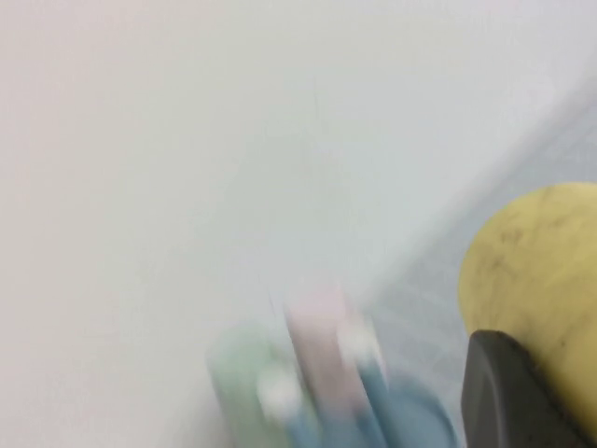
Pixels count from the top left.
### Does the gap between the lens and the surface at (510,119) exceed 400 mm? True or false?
True.

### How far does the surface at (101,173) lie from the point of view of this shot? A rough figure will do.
479 mm.

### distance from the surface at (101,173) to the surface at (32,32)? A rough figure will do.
118 mm.

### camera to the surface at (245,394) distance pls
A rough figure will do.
453 mm.

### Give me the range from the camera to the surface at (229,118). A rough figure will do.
543 mm.

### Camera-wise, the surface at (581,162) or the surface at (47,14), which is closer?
The surface at (47,14).

